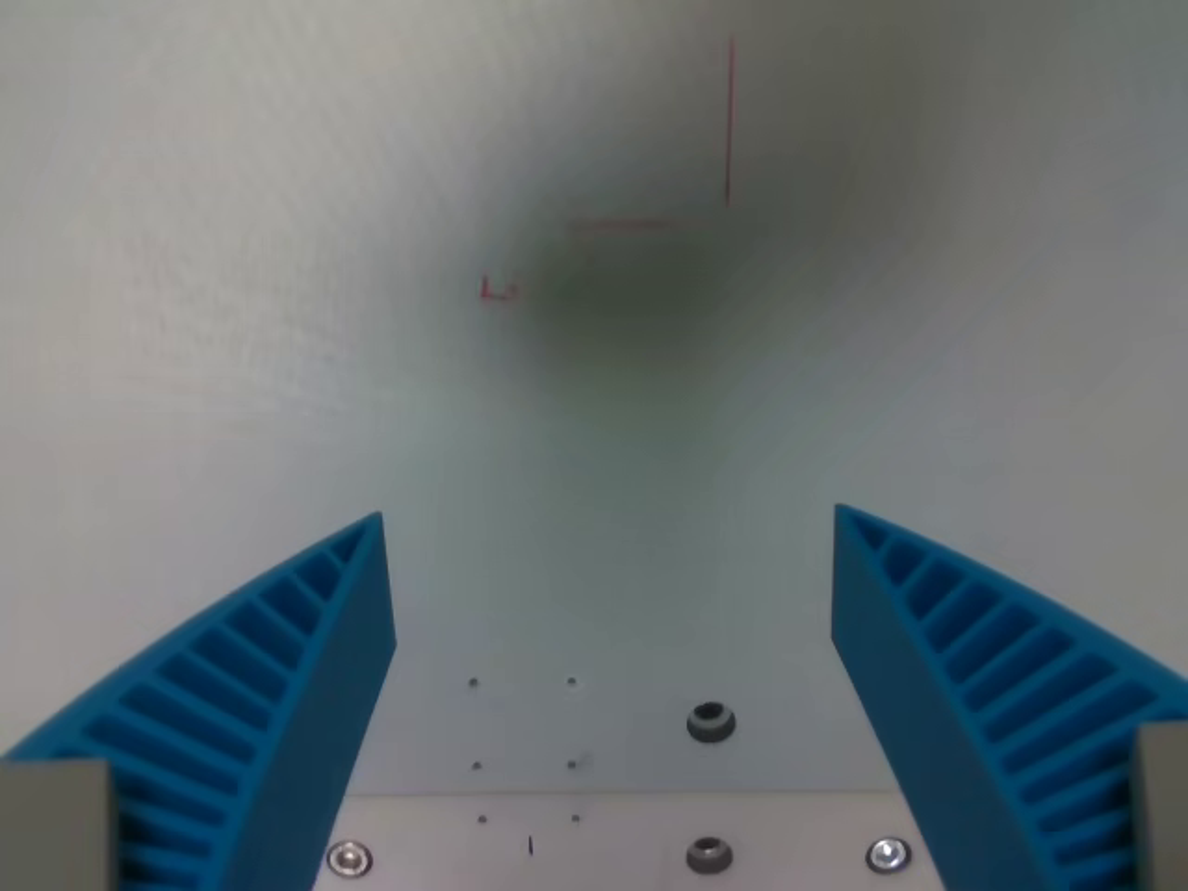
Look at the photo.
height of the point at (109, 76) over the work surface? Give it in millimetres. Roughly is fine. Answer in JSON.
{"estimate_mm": 0}
